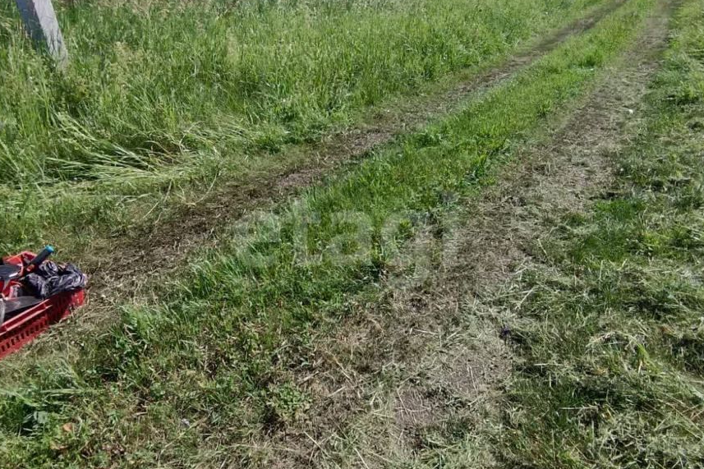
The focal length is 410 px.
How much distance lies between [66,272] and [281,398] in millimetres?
1618

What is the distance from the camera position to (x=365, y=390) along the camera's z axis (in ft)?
7.09

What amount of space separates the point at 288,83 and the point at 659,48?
842cm

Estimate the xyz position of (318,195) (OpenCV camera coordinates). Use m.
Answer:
(-0.30, -0.34, 3.65)

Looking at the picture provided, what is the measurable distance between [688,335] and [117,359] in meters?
3.12

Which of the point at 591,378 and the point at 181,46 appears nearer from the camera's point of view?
the point at 591,378

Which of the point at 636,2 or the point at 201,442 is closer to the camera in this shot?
the point at 201,442

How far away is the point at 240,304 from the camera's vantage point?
2.59 metres

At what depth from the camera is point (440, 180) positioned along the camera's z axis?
3.87m

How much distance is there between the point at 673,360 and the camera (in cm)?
215

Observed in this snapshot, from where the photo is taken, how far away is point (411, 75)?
22.2 feet

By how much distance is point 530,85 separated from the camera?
251 inches

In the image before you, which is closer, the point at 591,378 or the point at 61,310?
the point at 591,378

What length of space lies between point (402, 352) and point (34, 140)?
385 centimetres

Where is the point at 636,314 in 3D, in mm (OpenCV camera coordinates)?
(1674, 475, 2443)

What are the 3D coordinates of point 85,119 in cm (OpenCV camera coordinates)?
(-266, -115, 411)

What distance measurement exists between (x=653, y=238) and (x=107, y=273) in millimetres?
3959

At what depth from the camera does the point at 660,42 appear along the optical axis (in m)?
9.50

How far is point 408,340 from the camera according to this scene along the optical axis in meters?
2.42

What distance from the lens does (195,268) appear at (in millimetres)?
2820

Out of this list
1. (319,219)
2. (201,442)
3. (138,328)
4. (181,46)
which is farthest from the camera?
(181,46)

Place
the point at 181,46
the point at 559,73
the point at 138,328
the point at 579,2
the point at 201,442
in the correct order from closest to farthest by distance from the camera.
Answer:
the point at 201,442
the point at 138,328
the point at 181,46
the point at 559,73
the point at 579,2

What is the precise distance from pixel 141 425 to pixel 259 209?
6.64 ft
